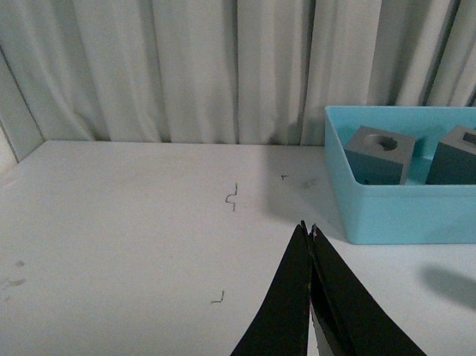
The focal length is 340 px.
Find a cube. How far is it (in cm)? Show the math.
Position in the image: (378, 154)
Opposite edges: (345, 151), (409, 164)
Apparent size = √((409 - 345)² + (164 - 151)²) = 65 px
Real size ≈ 9.2 cm
Distance = focal length · real size / apparent size = 340 · 9.2 / 65 = 48.1 cm
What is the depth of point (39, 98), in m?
0.608
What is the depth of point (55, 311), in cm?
36.5
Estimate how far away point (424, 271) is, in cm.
41.9
